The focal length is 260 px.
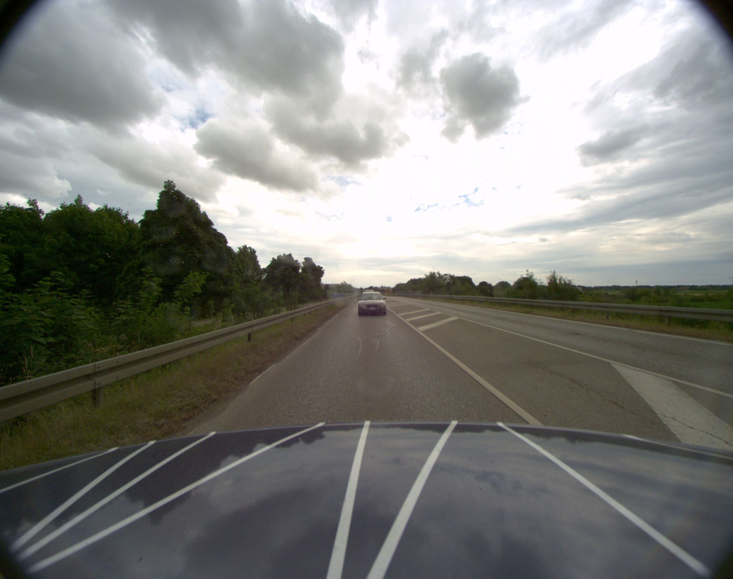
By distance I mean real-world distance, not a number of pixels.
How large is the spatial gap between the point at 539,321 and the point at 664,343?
16.3ft

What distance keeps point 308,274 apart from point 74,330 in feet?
119

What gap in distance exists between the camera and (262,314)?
14342 millimetres

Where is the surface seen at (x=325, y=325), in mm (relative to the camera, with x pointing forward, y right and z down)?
(12384, -2045, 1597)

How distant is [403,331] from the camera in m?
10.1

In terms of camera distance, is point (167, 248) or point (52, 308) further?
point (167, 248)

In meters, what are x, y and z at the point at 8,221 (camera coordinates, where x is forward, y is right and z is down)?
(14.93, -20.86, -4.10)

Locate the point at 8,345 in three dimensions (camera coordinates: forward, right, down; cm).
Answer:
(353, -493, 73)

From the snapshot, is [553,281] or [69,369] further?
[553,281]

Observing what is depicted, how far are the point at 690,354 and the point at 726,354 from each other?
2.23ft

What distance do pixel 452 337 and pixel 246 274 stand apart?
92.9ft

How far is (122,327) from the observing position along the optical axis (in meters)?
5.63

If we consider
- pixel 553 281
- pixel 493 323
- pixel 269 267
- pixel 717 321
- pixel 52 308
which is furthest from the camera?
pixel 269 267

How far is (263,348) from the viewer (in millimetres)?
6771

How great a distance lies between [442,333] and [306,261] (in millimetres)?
38574

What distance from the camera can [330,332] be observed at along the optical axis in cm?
1024

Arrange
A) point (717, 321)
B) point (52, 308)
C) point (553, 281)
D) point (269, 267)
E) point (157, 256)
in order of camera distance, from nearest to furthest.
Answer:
point (52, 308), point (717, 321), point (157, 256), point (553, 281), point (269, 267)

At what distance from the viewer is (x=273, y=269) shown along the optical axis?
35.5 m

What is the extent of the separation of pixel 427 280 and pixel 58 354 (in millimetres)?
48712

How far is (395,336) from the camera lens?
356 inches

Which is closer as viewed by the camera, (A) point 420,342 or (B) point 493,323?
(A) point 420,342

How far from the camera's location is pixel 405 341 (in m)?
8.21

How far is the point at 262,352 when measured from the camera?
246 inches
